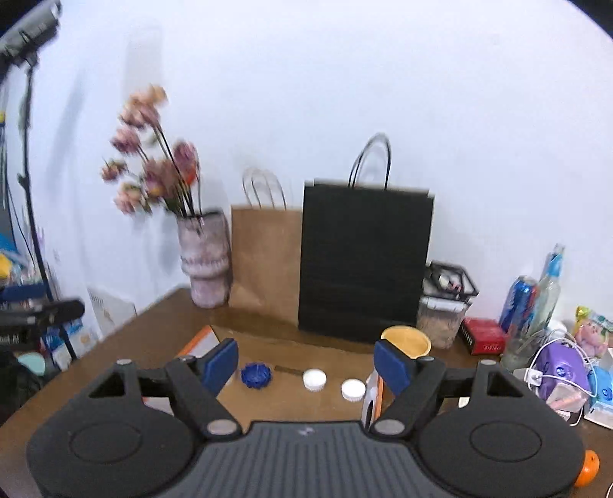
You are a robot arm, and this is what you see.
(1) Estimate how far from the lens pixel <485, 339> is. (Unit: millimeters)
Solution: 536
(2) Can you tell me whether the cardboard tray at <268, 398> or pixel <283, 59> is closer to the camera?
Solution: cardboard tray at <268, 398>
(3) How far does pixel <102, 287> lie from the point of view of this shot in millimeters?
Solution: 1107
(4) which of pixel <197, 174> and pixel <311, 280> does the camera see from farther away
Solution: pixel <311, 280>
